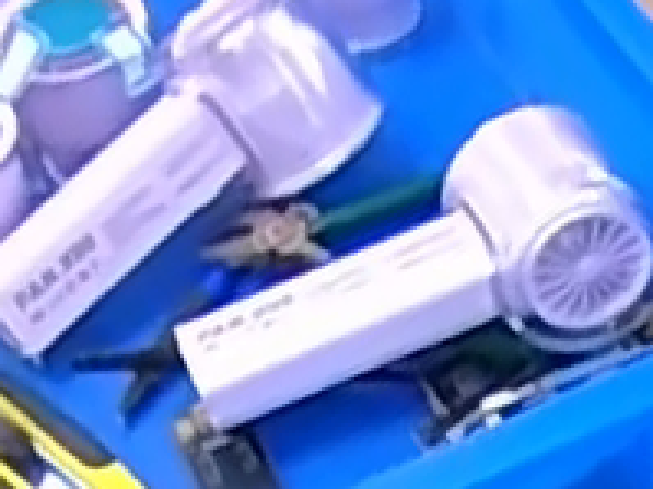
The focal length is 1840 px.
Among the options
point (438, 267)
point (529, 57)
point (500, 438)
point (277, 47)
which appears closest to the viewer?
point (500, 438)

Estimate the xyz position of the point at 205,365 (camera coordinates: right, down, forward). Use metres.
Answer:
(-0.036, 0.036, 0.557)

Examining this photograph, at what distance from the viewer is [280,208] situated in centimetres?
62.3

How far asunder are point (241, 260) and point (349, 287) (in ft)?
0.23

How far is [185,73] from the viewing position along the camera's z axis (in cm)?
61.2

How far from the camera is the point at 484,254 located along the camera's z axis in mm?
546

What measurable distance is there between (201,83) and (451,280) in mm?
115

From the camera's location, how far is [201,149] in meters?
0.61

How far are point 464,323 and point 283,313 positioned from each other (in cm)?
5.5

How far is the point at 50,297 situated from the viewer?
0.60 m

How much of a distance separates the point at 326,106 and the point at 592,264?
12.0 centimetres

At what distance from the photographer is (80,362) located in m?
0.60

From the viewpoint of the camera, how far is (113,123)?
0.64 m

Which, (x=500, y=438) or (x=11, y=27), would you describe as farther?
(x=11, y=27)

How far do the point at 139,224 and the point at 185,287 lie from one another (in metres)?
0.03

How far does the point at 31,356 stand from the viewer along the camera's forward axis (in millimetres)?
597

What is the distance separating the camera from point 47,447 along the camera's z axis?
581mm

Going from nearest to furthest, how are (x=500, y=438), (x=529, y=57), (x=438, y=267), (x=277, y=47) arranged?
(x=500, y=438)
(x=438, y=267)
(x=277, y=47)
(x=529, y=57)

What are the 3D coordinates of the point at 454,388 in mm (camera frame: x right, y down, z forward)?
(40, 45, 578)

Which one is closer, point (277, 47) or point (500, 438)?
point (500, 438)

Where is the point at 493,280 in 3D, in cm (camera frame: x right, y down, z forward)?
(5.0, 1.1, 54.9)

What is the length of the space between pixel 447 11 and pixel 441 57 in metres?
0.02
